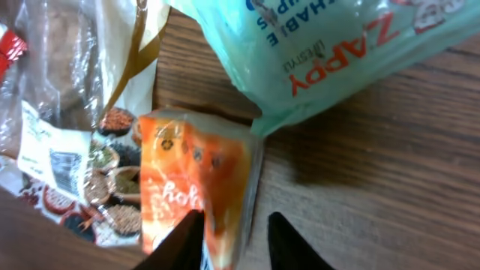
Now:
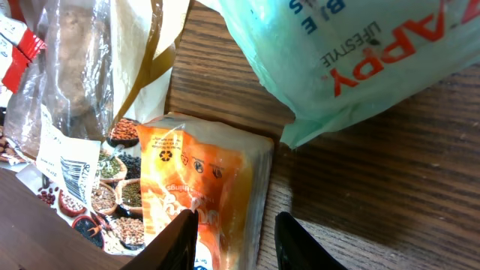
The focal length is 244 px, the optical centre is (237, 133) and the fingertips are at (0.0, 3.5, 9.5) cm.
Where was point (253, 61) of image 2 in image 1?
[226, 64]
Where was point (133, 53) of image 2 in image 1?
[120, 45]
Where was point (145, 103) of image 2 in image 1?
[134, 93]
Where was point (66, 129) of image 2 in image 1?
[55, 120]
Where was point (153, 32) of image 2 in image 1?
[138, 25]
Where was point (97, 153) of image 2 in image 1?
[88, 143]
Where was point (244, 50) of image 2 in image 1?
[218, 55]
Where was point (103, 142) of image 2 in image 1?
[93, 132]
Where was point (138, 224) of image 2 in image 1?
[132, 211]
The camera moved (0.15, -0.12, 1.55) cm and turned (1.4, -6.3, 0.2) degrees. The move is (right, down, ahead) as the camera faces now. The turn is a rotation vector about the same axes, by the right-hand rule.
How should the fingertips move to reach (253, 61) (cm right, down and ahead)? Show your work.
Same point in image 1: (226, 64)
Lens distortion: small
Without the rotation = (226, 64) rotated by (-1.4, 6.3, -0.2) degrees = (253, 70)
Parallax in y = 70 - 61 = 9 px, too small to triangulate
Estimated depth: about 7.8 cm
Right of the camera = (x - centre x) * depth / focal length = (253 - 237) * 7.8 / 244 = 0.5 cm
Down from the camera = (y - centre y) * depth / focal length = (61 - 133) * 7.8 / 244 = -2.3 cm
From the fingertips = (right, down, depth) - fingertips = (0.5, -2.3, 7.8) - (0.0, 3.5, 9.5) = (0.5, -5.8, -1.7) cm
Between the fingers? no
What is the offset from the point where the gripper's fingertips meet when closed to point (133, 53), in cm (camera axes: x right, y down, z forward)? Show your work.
Same point in image 1: (120, 45)
Lens distortion: small
Without the rotation = (120, 45) rotated by (-1.4, 6.3, -0.2) degrees = (152, 56)
Parallax in x = 152 - 133 = 19 px
Pixels from centre = 152 - 237 = -85 px
Depth = (focal length * move right - pixels from centre * move ahead) / parallax = (244 * 0.15 - (-85) * 1.55) / 19 = (36.6 - (-131.75)) / 19 = 168.35 / 19 = 8.9 cm
Right of the camera = (x - centre x) * depth / focal length = (133 - 237) * 8.9 / 244 = -3.8 cm
Down from the camera = (y - centre y) * depth / focal length = (53 - 133) * 8.9 / 244 = -2.9 cm
From the fingertips = (right, down, depth) - fingertips = (-3.8, -2.9, 8.9) - (0.0, 3.5, 9.5) = (-3.8, -6.4, -0.6) cm
Between the fingers? no
